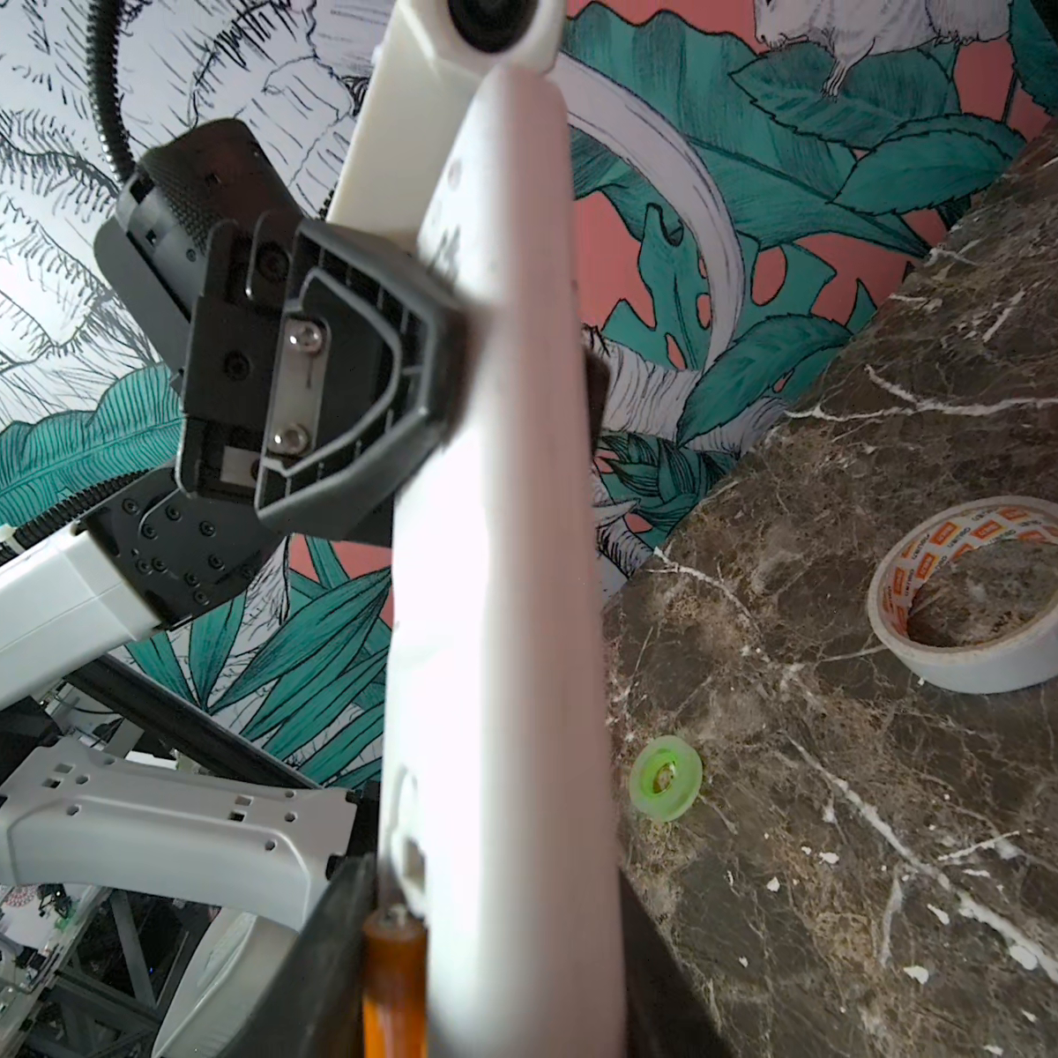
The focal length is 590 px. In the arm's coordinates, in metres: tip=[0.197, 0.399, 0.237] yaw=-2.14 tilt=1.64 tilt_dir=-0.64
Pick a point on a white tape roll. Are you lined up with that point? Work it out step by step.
White tape roll: at (996, 666)
Going straight down, the gripper lands: below the picture
Error right in the picture: about 0.108 m
Error up in the picture: about 0.150 m
Picture right, in the arm's axes = (cos(yaw), sin(yaw)) = (cos(-2.14), sin(-2.14)) = (-0.539, -0.842)
Picture up, in the arm's axes = (-sin(yaw), cos(yaw)) = (0.842, -0.539)
Move = error right * picture right + error up * picture up = 0.108 * (-0.539, -0.842) + 0.150 * (0.842, -0.539) = (0.068, -0.172) m
Goal = tip + move = (0.197, 0.399) + (0.068, -0.172) = (0.265, 0.227) m
Length of the move = sqrt(0.068^2 + (-0.172)^2) = 0.185 m
Lined up (within 0.02 m)? 0.185 >= 0.02, so no
